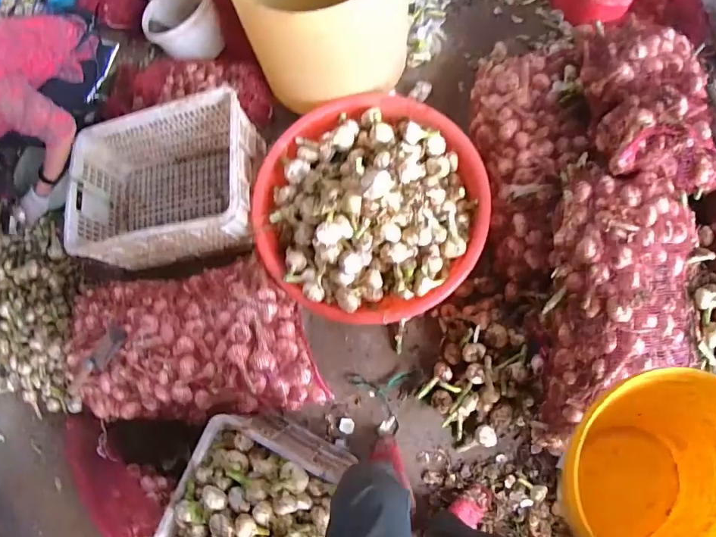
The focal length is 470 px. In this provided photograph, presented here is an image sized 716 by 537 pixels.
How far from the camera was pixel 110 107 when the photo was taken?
1417mm

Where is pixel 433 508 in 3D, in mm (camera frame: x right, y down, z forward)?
(174, 626, 1084)

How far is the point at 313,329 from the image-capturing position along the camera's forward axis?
4.017 ft

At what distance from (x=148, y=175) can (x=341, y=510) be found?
3.729 feet

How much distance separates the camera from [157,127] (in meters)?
1.129

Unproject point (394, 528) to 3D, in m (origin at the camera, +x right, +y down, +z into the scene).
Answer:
(0.040, 0.378, 0.599)

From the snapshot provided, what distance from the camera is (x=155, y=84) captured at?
1.329m

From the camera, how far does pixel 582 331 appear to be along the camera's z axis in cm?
86.4

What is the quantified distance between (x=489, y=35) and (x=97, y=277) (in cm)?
145.1

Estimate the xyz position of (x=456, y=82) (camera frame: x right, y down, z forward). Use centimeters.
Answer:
(28.2, -55.9, 128.7)

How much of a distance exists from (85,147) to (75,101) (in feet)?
0.792

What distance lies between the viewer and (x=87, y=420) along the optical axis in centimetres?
119.4

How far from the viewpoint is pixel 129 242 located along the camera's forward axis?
1.076 meters

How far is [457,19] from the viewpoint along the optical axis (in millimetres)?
1317

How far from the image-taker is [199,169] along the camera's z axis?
1318 millimetres
